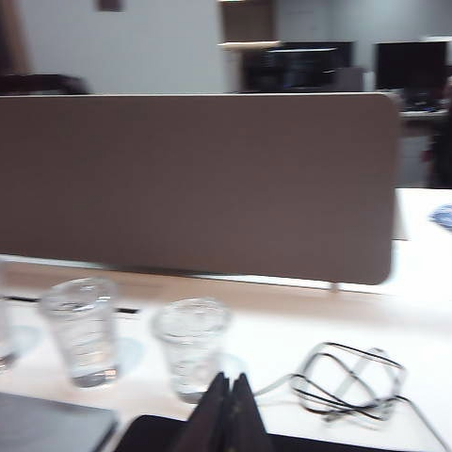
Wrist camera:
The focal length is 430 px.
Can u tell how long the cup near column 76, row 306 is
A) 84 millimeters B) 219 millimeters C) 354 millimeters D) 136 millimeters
D
